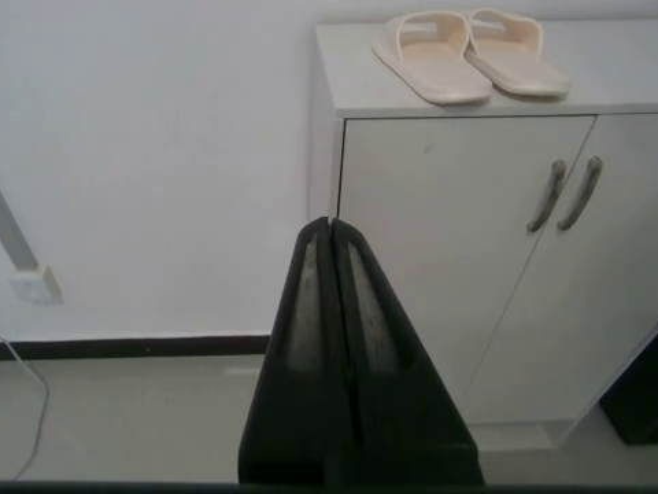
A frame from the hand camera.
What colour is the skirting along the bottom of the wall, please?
The skirting along the bottom of the wall is black.

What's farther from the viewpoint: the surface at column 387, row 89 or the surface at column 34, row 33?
surface at column 34, row 33

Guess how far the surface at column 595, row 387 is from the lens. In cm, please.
70.7

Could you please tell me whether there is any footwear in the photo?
Yes, there is a pair of slippers in the photo.

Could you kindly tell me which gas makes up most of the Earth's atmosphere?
Nitrogen

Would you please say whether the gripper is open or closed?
The gripper is closed, with the tips of its fingers together.

